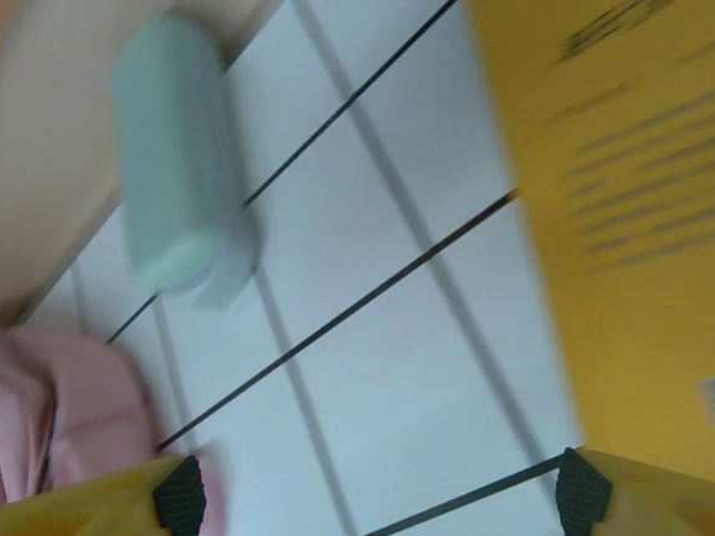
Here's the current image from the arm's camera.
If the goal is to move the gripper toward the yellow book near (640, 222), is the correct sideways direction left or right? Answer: right
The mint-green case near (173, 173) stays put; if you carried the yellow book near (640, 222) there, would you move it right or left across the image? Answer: left
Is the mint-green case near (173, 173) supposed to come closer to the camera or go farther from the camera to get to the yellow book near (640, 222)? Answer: closer
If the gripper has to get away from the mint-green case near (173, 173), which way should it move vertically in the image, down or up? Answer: down
